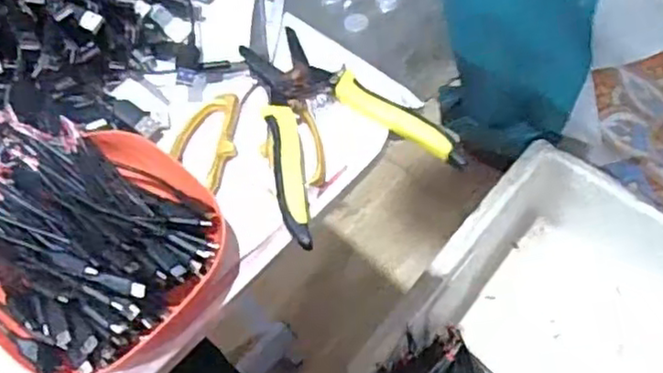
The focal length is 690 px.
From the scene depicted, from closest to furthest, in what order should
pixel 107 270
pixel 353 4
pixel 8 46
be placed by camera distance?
pixel 107 270 < pixel 8 46 < pixel 353 4

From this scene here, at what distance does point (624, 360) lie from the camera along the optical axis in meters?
0.847

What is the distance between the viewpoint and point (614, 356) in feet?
2.792

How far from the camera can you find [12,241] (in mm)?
390

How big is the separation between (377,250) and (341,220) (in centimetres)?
6.7

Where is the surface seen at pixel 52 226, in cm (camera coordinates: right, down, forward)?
(-15.9, 2.3, 39.5)

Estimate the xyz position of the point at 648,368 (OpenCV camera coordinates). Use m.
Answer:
(0.388, 0.223, 0.839)

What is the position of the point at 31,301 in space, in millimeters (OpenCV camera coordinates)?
(-159, 61, 368)

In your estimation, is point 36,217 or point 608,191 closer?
point 36,217

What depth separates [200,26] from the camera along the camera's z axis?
1.672 ft

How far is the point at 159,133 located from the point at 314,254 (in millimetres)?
493

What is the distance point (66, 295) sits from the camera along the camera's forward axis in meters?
0.360

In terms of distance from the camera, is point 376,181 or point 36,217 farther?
point 376,181

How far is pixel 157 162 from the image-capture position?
424mm

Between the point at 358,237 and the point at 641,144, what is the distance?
1.302 feet

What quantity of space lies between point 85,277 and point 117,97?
152mm

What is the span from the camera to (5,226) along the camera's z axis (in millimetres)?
396

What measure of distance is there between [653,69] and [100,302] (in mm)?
499

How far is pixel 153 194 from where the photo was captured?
16.25 inches

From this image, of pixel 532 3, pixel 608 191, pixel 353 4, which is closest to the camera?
pixel 532 3

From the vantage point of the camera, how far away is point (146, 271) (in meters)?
0.371

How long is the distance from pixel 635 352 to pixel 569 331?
0.265 ft

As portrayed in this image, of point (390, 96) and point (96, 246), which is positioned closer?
point (96, 246)
